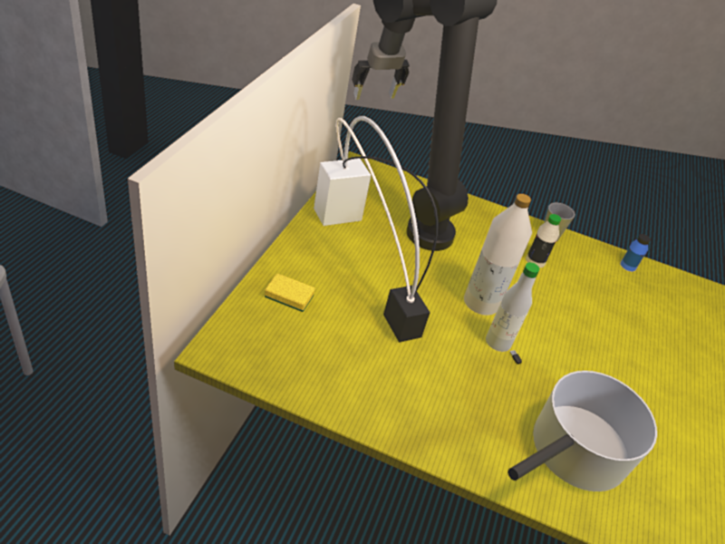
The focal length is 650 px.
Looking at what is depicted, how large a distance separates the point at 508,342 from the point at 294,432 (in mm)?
954

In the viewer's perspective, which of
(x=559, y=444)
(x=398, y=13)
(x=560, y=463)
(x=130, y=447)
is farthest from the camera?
(x=130, y=447)

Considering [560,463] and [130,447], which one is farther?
[130,447]

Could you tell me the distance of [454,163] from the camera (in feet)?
5.079

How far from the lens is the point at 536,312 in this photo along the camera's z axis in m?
1.568

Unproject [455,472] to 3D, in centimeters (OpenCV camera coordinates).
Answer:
(17.3, 37.4, 121.1)

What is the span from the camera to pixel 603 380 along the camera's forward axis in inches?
51.30

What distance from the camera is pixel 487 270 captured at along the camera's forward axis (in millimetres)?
1452

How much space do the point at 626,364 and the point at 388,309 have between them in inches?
22.23

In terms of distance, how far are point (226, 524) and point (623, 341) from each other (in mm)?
1203

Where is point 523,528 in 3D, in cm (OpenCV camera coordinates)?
(49.7, 79.1, 200.8)

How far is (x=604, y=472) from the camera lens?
1.181 m

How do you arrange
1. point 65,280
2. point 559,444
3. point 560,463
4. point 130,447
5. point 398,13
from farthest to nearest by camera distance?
point 65,280, point 130,447, point 398,13, point 560,463, point 559,444

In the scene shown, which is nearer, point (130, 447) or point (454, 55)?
point (454, 55)

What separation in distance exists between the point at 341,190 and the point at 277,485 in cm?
94.9

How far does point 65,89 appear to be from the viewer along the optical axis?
90.46 inches

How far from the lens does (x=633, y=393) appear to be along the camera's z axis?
1.275m

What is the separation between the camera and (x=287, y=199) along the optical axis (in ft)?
5.610

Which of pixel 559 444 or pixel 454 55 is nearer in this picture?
pixel 559 444

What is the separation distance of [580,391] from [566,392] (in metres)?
0.030

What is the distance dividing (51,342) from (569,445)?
1.794 metres

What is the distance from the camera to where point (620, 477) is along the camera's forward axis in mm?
1204

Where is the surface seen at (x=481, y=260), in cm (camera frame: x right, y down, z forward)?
(26.8, -2.5, 145.9)
